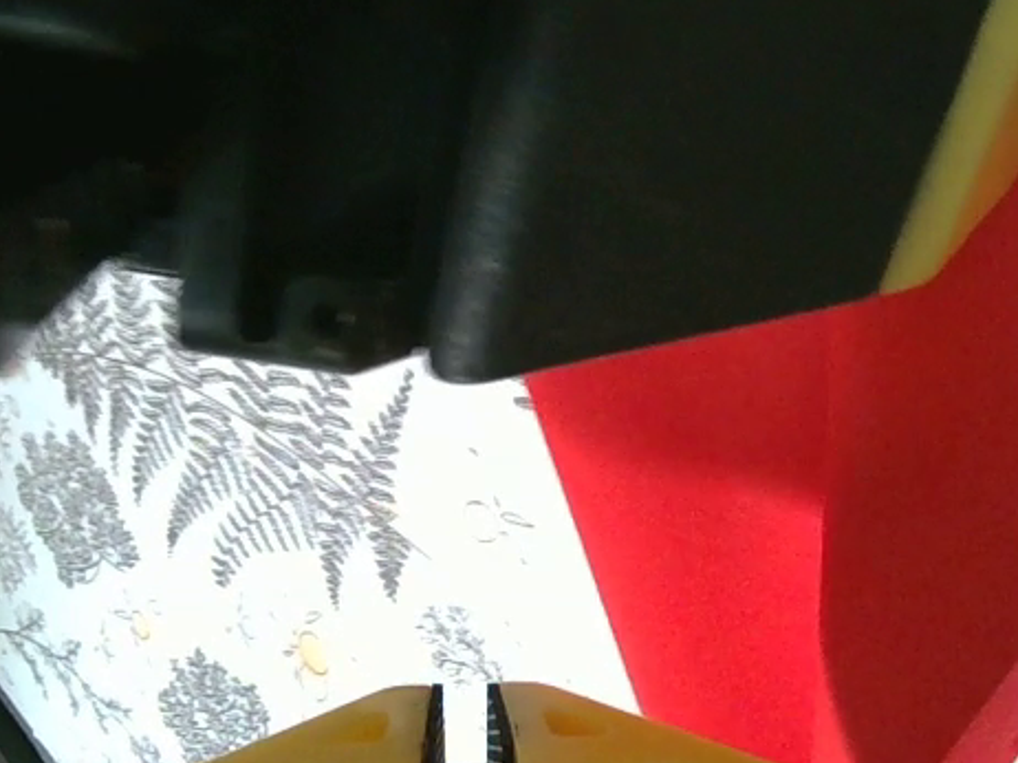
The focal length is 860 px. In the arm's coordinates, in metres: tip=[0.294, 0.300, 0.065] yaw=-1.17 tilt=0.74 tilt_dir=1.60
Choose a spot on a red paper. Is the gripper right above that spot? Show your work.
Red paper: at (737, 530)
Spot straight below the gripper: (681, 575)
Gap right in the image ≈ 0.008 m
Gap up in the image ≈ 0.009 m
Image right, in the arm's axes = (cos(yaw), sin(yaw)) = (cos(-1.17), sin(-1.17)) = (0.390, -0.921)
Image up, in the arm's axes = (-sin(yaw), cos(yaw)) = (0.921, 0.390)
Move = gap right * image right + gap up * image up = 0.008 * (0.390, -0.921) + 0.009 * (0.921, 0.390) = (0.011, -0.004) m
Target = tip + move = (0.294, 0.300) + (0.011, -0.004) = (0.305, 0.296) m
Distance to move = sqrt(0.011^2 + (-0.004)^2) = 0.012 m
Lined up (within 0.02 m)? 0.012 < 0.02, so yes
